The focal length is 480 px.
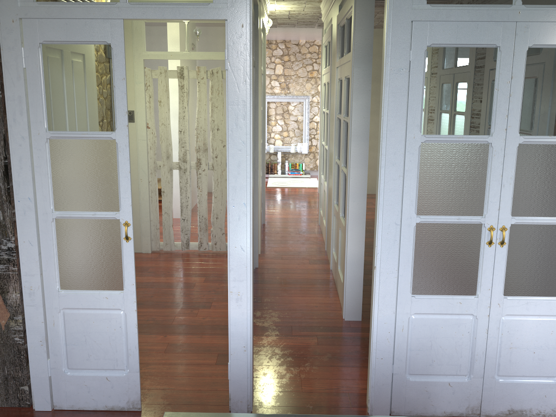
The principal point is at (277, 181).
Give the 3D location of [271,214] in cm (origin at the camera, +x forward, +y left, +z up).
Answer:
(740, 10, -51)

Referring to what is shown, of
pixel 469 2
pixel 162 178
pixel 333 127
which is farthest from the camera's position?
pixel 162 178

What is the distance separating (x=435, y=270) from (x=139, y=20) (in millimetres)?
4043

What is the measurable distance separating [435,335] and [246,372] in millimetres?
1079

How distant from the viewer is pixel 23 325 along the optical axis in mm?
2732

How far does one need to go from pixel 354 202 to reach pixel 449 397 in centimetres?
153

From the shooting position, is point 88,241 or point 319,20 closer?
point 88,241

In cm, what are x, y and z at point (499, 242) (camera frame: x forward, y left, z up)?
(258, -119, -33)

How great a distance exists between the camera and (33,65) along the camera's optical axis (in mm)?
2448

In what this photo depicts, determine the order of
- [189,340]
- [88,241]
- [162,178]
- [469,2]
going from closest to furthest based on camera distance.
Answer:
[469,2]
[88,241]
[189,340]
[162,178]

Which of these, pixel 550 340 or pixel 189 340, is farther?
pixel 189 340

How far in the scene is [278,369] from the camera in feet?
10.6

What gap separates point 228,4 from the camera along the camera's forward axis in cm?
237

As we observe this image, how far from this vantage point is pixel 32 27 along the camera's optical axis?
2.41m

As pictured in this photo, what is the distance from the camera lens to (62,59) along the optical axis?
246cm

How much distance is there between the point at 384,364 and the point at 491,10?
6.40ft

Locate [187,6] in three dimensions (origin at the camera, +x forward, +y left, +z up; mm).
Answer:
(2385, 448, 870)

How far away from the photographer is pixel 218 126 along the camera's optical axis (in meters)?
5.34

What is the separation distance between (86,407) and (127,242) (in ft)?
3.39

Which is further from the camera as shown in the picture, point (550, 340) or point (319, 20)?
point (319, 20)

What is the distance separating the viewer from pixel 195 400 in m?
2.89

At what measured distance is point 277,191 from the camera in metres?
9.19

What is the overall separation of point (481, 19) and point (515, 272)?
4.42 ft
